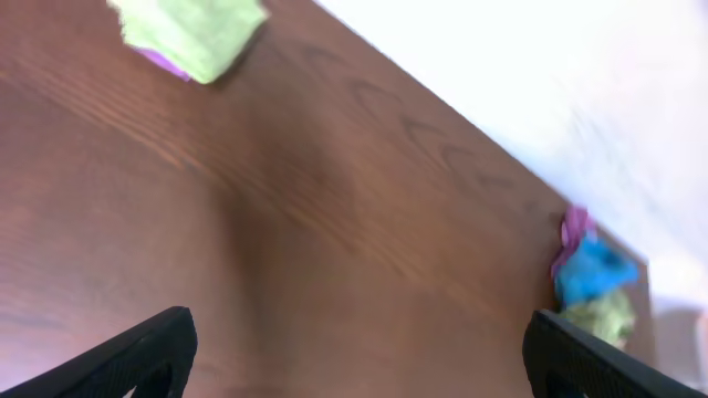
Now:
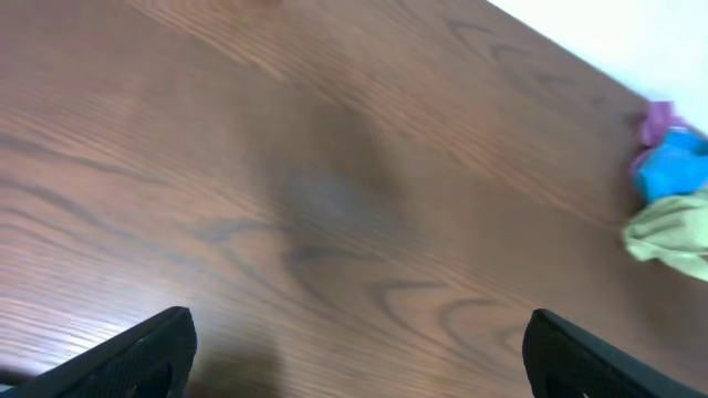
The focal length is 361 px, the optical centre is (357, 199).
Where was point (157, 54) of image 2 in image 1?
[70, 156]
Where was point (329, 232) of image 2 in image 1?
[260, 368]
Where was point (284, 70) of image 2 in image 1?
[227, 175]
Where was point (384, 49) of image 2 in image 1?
[338, 151]
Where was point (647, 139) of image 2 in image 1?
[565, 241]
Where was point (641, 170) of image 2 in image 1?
[561, 274]
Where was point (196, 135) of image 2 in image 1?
[111, 259]
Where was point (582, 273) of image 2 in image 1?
[506, 382]
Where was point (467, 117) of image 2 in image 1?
[413, 225]
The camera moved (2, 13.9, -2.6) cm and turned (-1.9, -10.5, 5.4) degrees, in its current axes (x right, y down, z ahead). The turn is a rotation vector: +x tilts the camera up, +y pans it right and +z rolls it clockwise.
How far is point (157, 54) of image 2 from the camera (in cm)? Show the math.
In image 1: (70, 156)
Lens distortion: small
Without the rotation = (70, 156) rotated by (1.9, 10.5, -5.4) degrees = (162, 171)
Disparity in y = 171 - 54 = 117 px
Pixels from centre = 171 - 199 = -28 px
Depth = (focal length * move down - pixels from centre * move ahead) / disparity = (361 * 13.9 - (-28) * (-2.6)) / 117 = (5017.9 - 72.8) / 117 = 4945.1 / 117 = 42.3 cm
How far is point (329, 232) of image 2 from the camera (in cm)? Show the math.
In image 1: (260, 368)
Lens distortion: small
Without the rotation = (260, 368) rotated by (1.9, 10.5, -5.4) degrees = (344, 354)
Disparity in y = 354 - 232 = 122 px
Pixels from centre = 354 - 199 = 155 px
Depth = (focal length * move down - pixels from centre * move ahead) / disparity = (361 * 13.9 - 155 * (-2.6)) / 122 = (5017.9 - (-403)) / 122 = 5420.9 / 122 = 44.4 cm
